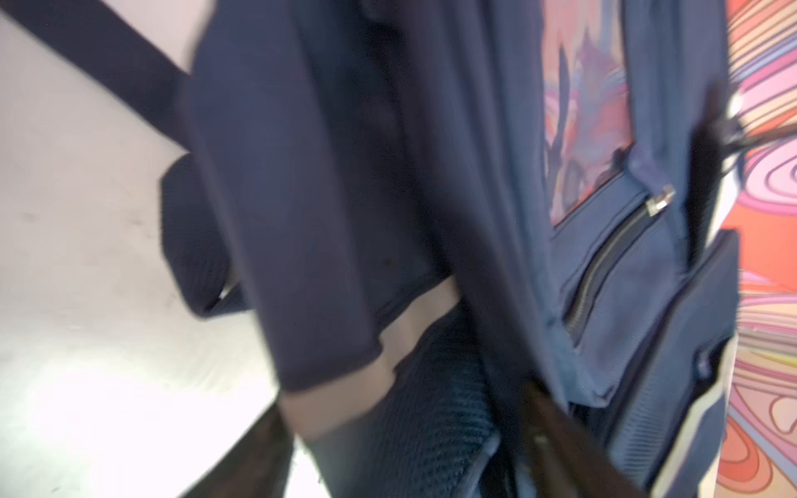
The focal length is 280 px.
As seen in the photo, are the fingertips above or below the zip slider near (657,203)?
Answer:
below
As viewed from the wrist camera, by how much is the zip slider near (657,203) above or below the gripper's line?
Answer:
0.040m up
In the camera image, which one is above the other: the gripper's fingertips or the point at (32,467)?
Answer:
the gripper's fingertips
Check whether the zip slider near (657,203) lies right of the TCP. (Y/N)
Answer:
Y
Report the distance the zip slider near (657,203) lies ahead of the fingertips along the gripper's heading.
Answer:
about 0.080m
